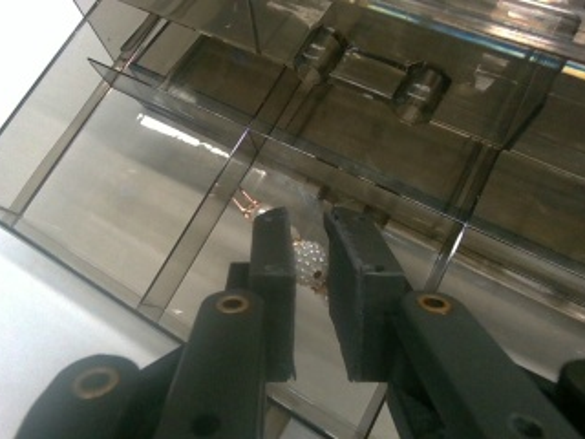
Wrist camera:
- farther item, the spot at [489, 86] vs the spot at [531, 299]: the spot at [531, 299]
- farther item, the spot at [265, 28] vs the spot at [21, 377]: the spot at [21, 377]
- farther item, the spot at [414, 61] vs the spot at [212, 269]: the spot at [212, 269]
